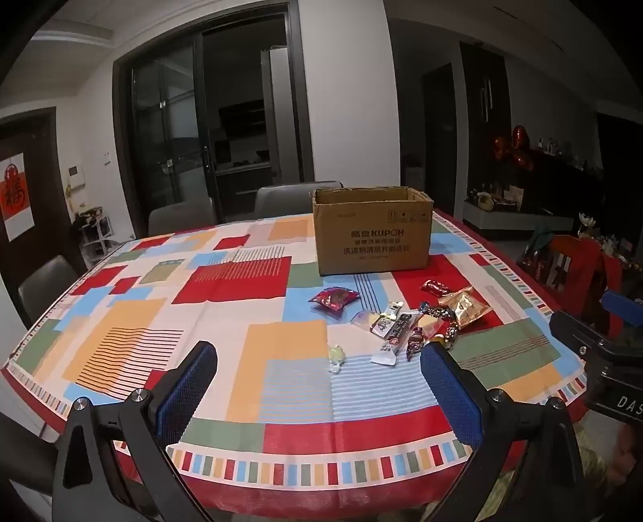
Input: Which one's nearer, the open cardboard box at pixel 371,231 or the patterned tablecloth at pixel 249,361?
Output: It looks like the patterned tablecloth is nearer.
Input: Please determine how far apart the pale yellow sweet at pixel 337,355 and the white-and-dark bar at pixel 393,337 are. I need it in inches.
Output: About 3.2in apart.
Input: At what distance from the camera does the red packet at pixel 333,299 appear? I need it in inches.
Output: Maybe 15.8in.
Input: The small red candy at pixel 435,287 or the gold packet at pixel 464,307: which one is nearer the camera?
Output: The gold packet is nearer.
